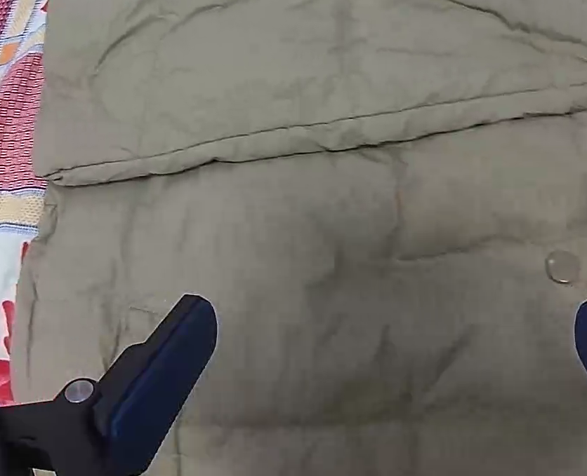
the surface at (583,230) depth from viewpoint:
15.5 cm
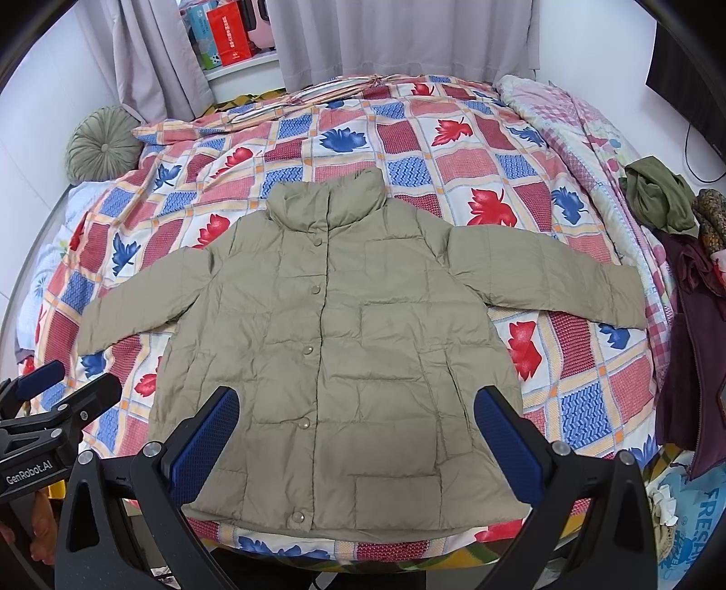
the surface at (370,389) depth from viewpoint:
34.9 cm
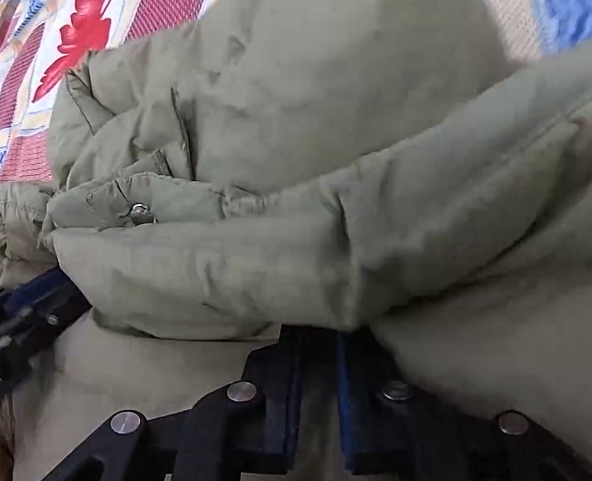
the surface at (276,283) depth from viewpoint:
9.9 cm
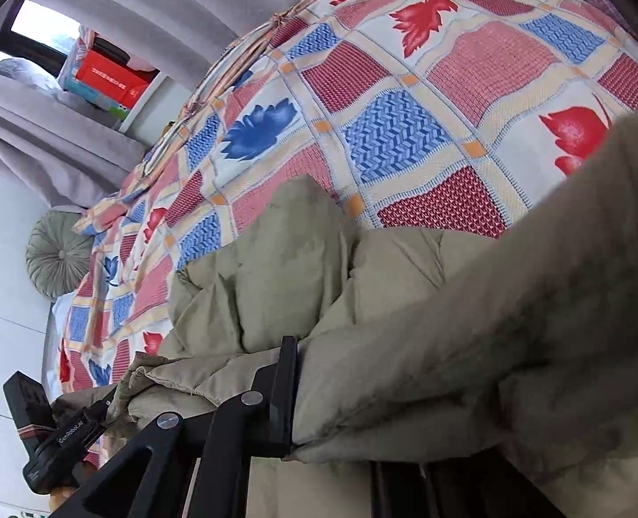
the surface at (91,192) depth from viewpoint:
74.2 cm
